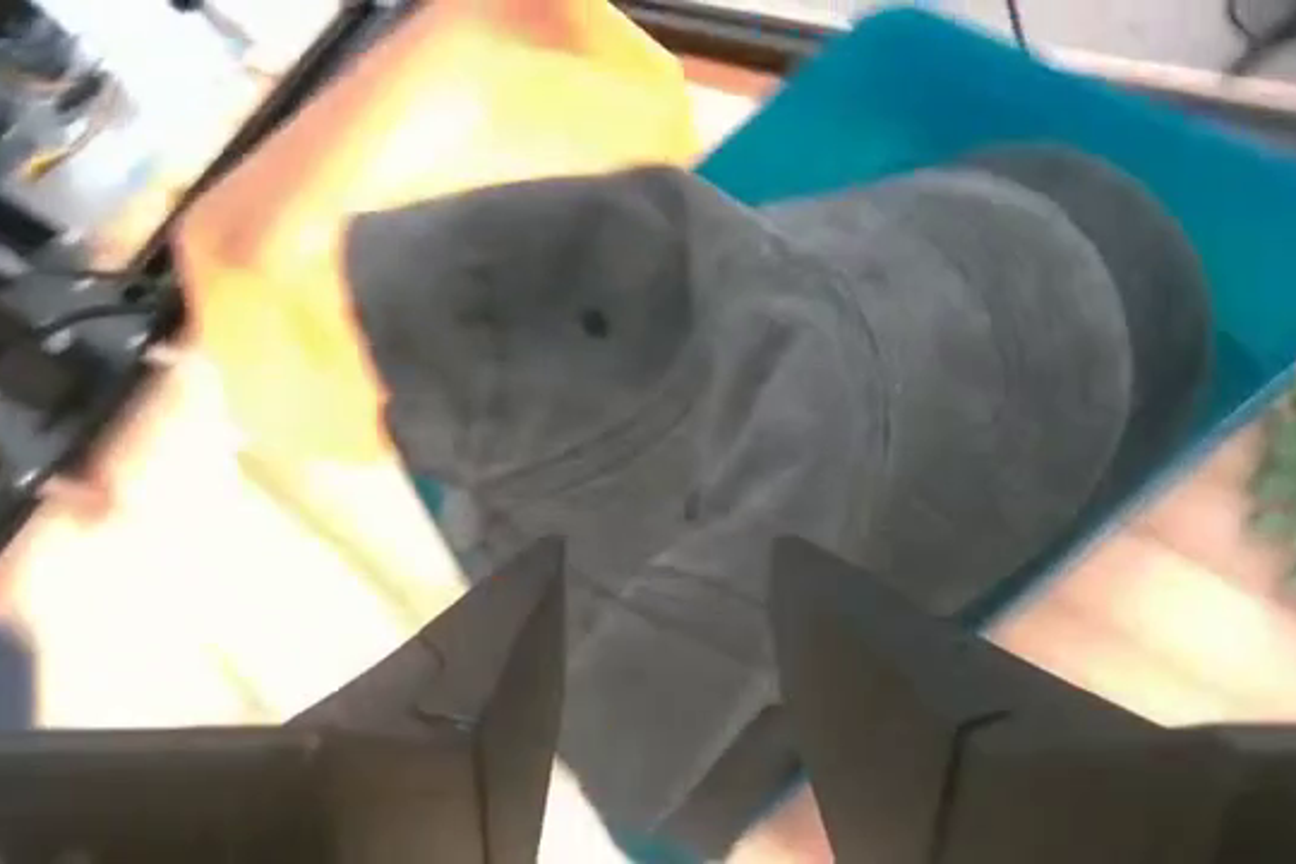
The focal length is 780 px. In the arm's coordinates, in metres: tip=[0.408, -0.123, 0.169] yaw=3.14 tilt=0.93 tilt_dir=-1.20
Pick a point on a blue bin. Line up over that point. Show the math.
Blue bin: pixel (913, 92)
Where the gripper would land: (883, 727)
Offset right in the picture ≈ 0.054 m
Offset up in the picture ≈ 0.218 m
Picture right, in the arm's axes = (cos(yaw), sin(yaw)) = (cos(3.14), sin(3.14)) = (-1.000, 0.002)
Picture up, in the arm's axes = (-sin(yaw), cos(yaw)) = (-0.002, -1.000)
Move = offset right × picture right + offset up × picture up = 0.054 × (-1.000, 0.002) + 0.218 × (-0.002, -1.000) = (-0.054, -0.218) m
New position = tip + move = (0.408, -0.123) + (-0.054, -0.218) = (0.354, -0.341) m
Length of the move = √((-0.054)² + (-0.218)²) = 0.225 m
Already lined up (within 0.02 m)? 0.225 ≥ 0.02, so no
